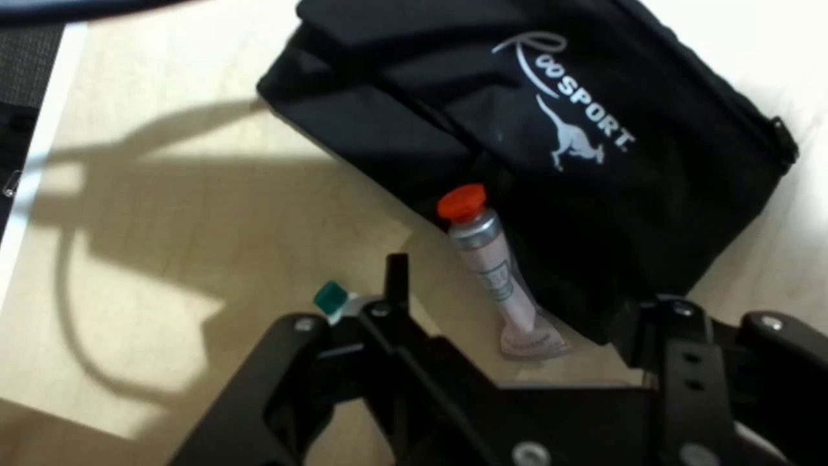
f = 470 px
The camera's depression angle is 79°.
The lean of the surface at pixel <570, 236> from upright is 69°.
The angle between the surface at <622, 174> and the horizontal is 6°.
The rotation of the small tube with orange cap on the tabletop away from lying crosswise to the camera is 60°.
